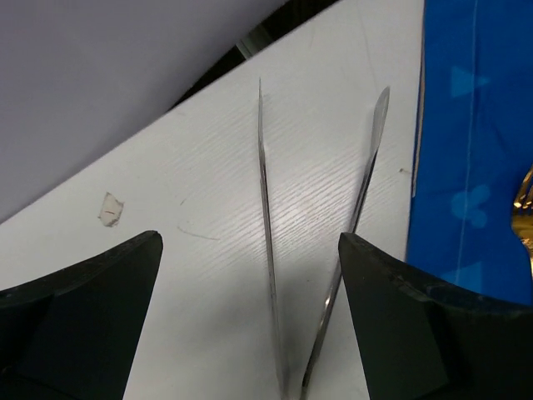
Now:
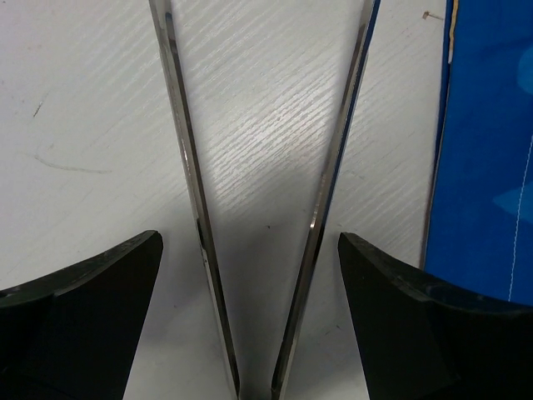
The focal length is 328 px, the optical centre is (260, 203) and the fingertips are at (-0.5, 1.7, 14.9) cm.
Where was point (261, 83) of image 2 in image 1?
[309, 198]
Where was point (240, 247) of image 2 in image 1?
[290, 289]
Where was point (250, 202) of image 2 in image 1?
[298, 264]
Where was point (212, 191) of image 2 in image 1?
[277, 255]
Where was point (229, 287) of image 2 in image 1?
[282, 311]
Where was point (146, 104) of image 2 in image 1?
[245, 201]
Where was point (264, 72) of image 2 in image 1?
[312, 192]
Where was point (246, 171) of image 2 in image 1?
[297, 246]
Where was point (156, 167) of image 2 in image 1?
[246, 239]
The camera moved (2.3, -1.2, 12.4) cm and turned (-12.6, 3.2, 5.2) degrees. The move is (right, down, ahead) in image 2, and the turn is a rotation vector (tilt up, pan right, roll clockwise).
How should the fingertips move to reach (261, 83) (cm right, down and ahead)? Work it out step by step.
Match in image 1: (309, 198)
Lens distortion: small
Corrected for the turn = (309, 198) rotated by (12.6, -3.2, -5.2) degrees = (288, 121)
Disparity in y = 121 - 83 = 38 px
Pixels from centre = 121 - 203 = -82 px
Depth = (focal length * move down - pixels from centre * move ahead) / disparity = (328 * (-1.2) - (-82) * 12.4) / 38 = (-393.6 - (-1016.8)) / 38 = 623.2 / 38 = 16.4 cm
Right of the camera = (x - centre x) * depth / focal length = (261 - 260) * 16.4 / 328 = 0.0 cm
Down from the camera = (y - centre y) * depth / focal length = (83 - 203) * 16.4 / 328 = -6.0 cm
From the fingertips = (right, down, depth) - fingertips = (0.0, -6.0, 16.4) - (-0.5, 1.7, 14.9) = (0.5, -7.7, 1.5) cm
If I closed now, would that point be between the fingertips? no
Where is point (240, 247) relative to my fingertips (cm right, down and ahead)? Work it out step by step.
Match in image 1: (290, 289)
Lens distortion: small
Corrected for the turn = (290, 289) rotated by (12.6, -3.2, -5.2) degrees = (275, 213)
Disparity in x = 275 - 240 = 35 px
Pixels from centre = 275 - 260 = 15 px
Depth = (focal length * move right - pixels from centre * move ahead) / disparity = (328 * 2.3 - 15 * 12.4) / 35 = (754.4 - 186) / 35 = 568.4 / 35 = 16.2 cm
Right of the camera = (x - centre x) * depth / focal length = (240 - 260) * 16.2 / 328 = -1.0 cm
Down from the camera = (y - centre y) * depth / focal length = (247 - 203) * 16.2 / 328 = 2.2 cm
From the fingertips = (right, down, depth) - fingertips = (-1.0, 2.2, 16.2) - (-0.5, 1.7, 14.9) = (-0.5, 0.5, 1.3) cm
If I closed now, would that point be between the fingertips? maybe
